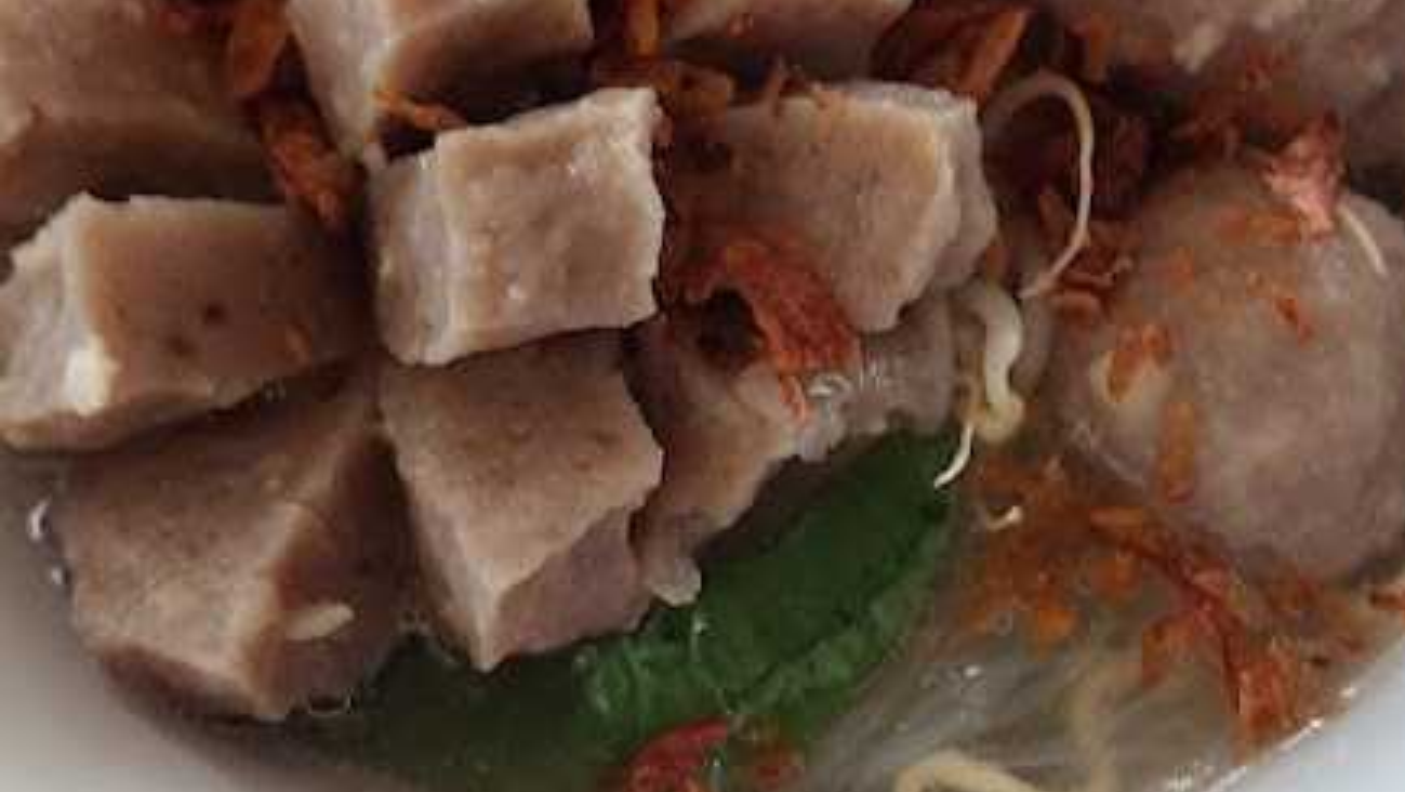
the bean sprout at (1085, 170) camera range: 44.3 cm.
